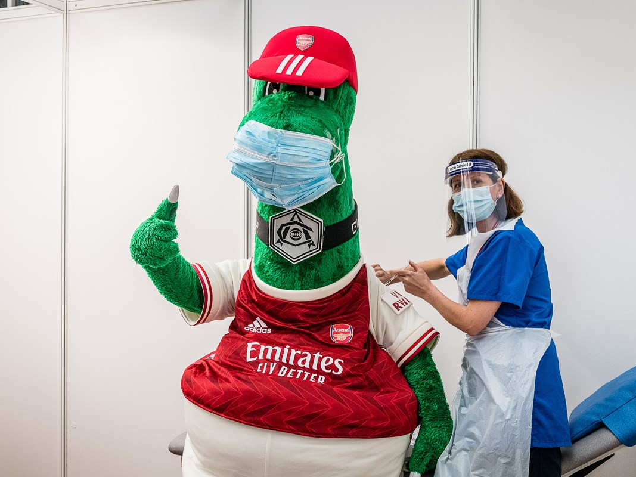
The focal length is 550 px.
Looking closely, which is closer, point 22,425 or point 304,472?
point 304,472

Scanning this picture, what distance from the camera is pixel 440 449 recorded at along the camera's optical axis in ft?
4.30

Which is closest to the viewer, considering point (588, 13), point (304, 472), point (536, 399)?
point (304, 472)

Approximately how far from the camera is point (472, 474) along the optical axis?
52.6 inches

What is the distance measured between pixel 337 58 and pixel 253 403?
2.53 feet

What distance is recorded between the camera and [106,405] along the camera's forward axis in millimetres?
2613

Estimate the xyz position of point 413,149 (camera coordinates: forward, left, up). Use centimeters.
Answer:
(218, -38, 35)

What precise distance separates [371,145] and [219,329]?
3.38 feet

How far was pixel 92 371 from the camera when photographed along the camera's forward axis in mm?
2626

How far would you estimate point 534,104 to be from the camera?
2.08 meters

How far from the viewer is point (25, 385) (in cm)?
271

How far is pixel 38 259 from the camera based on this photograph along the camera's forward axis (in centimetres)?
268

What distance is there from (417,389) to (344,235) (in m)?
0.42

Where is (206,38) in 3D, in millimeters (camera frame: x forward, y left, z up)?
(2430, 489, 878)

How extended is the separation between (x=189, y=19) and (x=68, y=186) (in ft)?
3.17

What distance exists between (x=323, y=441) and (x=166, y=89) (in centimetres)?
185

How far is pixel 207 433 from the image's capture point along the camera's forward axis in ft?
3.96

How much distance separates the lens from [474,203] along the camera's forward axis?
59.1 inches

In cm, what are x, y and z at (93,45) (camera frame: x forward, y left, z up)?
(260, 105, 90)

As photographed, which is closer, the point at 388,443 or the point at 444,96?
the point at 388,443

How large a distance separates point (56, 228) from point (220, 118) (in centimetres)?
98

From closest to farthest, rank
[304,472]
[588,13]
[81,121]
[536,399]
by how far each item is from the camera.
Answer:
[304,472]
[536,399]
[588,13]
[81,121]
